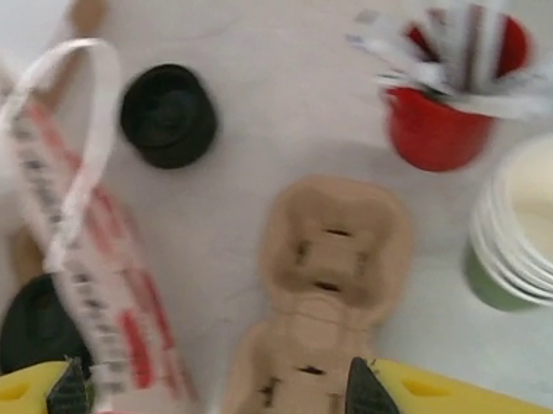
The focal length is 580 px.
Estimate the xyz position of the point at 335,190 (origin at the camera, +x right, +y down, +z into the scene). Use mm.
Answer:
(43, -13, 440)

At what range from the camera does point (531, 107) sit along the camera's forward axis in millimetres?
335

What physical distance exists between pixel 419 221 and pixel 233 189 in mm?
167

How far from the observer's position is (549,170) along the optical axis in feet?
1.219

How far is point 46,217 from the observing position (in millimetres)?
274

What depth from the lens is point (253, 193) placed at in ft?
1.766

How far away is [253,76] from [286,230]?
210 millimetres

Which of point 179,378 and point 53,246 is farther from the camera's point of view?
point 179,378

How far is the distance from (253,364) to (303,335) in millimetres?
40

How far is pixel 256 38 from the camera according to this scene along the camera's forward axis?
1.958ft

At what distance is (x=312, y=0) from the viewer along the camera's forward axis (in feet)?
1.992

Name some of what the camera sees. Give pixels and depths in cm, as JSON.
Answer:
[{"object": "empty brown cup carrier", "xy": [318, 325], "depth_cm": 40.6}]

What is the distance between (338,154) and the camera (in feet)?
1.788

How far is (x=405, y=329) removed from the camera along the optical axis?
1.604 ft

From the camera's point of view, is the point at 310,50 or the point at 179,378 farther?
the point at 310,50

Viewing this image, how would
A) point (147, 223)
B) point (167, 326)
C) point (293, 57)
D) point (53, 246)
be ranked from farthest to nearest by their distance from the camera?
1. point (293, 57)
2. point (147, 223)
3. point (167, 326)
4. point (53, 246)

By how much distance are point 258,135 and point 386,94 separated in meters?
0.141

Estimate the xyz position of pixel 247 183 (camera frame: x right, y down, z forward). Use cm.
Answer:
(-2.8, -2.2, 54.2)
